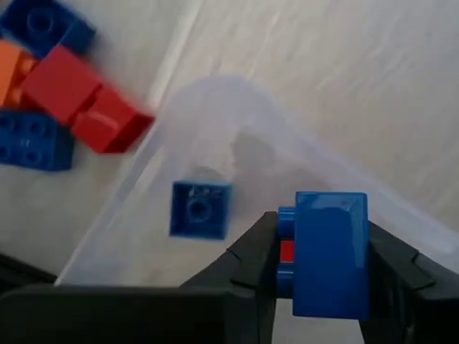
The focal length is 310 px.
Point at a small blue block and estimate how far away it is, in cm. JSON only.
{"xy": [33, 141], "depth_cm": 16.9}
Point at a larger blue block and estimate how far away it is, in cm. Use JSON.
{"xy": [331, 228], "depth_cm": 8.0}
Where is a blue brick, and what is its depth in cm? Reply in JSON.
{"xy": [39, 22], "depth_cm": 16.4}
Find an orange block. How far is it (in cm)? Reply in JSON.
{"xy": [4, 63], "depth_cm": 15.3}
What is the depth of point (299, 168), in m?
0.198
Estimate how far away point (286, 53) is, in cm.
19.2
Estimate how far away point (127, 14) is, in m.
0.182
